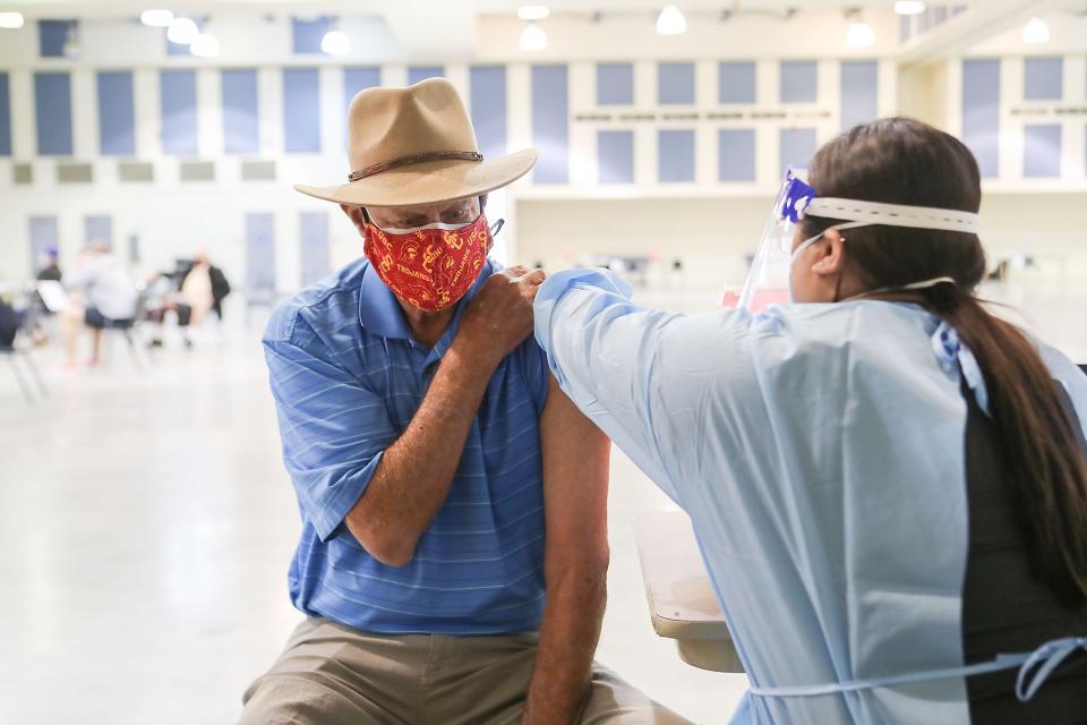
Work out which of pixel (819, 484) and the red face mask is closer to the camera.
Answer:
Pixel (819, 484) is closer to the camera.
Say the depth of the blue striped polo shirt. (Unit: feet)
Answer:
I'd say 6.9 ft.
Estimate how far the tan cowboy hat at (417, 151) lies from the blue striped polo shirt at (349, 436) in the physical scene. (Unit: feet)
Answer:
Roughly 1.3 ft in a straight line.
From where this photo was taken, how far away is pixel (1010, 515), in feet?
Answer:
I'd say 5.5 ft.
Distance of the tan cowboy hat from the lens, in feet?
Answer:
The camera is 7.2 ft from the tan cowboy hat.
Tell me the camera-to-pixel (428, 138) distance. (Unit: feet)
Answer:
Roughly 7.2 ft from the viewpoint.
